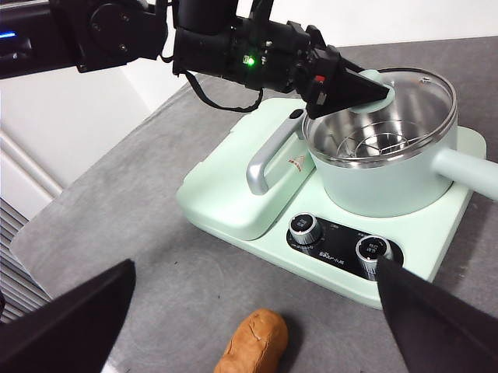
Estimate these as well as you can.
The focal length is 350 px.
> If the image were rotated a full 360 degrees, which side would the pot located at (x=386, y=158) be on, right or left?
Right
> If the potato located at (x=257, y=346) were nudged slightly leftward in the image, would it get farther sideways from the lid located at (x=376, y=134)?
Yes
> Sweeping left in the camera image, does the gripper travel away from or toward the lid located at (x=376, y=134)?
Away from
